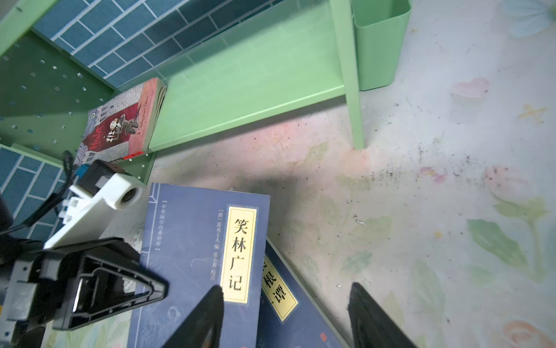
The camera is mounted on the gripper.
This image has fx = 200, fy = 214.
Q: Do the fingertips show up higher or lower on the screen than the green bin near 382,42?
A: Lower.
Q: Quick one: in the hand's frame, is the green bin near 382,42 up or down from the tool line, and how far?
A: Up 124 mm.
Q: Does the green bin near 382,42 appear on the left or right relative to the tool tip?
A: Right.
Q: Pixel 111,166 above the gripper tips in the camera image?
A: Yes.
